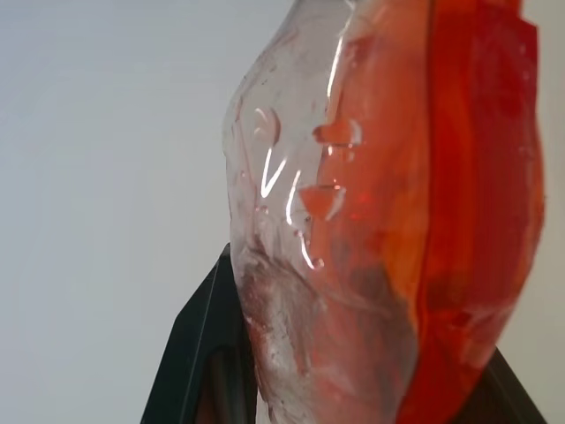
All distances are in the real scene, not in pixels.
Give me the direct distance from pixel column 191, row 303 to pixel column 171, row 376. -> 17 mm
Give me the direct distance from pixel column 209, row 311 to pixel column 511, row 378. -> 63 mm
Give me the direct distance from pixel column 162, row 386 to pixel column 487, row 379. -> 63 mm
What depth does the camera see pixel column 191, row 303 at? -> 74 mm
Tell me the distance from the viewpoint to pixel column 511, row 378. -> 69 mm
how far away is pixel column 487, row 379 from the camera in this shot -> 69 mm
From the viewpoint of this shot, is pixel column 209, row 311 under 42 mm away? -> no
